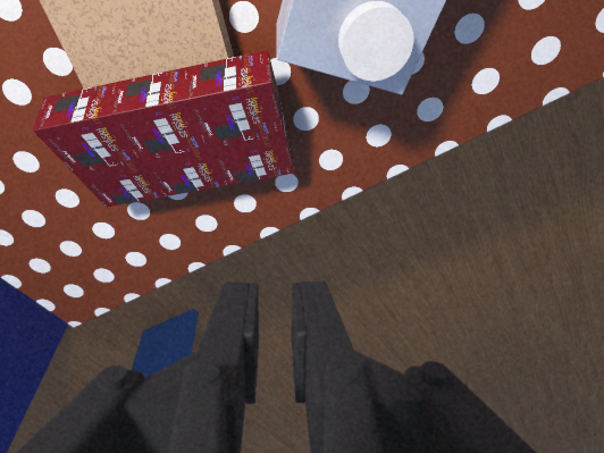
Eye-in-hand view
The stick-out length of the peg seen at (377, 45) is 0.015 m.
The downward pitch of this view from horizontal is 51°.
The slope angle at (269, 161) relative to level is 19°.
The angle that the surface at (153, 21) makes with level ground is 0°.
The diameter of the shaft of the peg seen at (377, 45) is 0.037 m.
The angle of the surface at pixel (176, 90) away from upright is 19°.
